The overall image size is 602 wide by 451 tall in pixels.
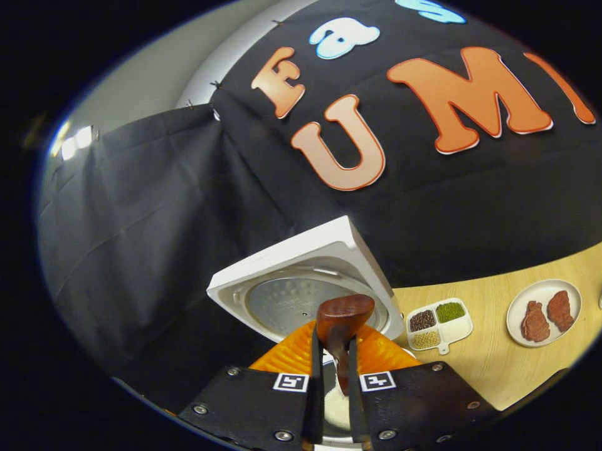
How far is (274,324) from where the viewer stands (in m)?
0.262

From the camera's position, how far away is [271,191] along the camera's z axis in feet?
2.933

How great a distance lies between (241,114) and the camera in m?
0.777

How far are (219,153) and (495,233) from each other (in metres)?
1.202

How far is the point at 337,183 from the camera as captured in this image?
0.643m

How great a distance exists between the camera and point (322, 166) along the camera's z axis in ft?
2.130

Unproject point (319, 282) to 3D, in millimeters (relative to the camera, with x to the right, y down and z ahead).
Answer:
(18, 67, 202)

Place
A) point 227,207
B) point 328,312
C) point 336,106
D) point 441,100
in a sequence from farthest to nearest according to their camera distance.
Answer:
point 227,207
point 336,106
point 441,100
point 328,312

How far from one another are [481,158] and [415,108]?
219 millimetres

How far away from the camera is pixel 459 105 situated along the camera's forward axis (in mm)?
279

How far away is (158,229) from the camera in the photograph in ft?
2.232

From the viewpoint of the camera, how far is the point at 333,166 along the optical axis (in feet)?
2.044

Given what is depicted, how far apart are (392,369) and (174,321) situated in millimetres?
854

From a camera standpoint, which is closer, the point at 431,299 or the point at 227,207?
the point at 431,299

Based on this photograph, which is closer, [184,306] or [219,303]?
[219,303]

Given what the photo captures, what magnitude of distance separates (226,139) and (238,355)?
1.176 m

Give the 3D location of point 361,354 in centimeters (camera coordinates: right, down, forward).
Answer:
(2.9, 7.8, 8.3)

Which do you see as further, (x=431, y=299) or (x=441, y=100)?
(x=431, y=299)

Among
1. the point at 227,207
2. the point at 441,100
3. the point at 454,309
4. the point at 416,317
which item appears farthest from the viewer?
the point at 227,207

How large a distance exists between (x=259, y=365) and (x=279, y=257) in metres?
0.125

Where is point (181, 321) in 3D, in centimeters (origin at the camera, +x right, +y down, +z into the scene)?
(-50.4, 42.6, 62.2)

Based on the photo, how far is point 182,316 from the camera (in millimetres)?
636

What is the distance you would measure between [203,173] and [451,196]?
979 mm
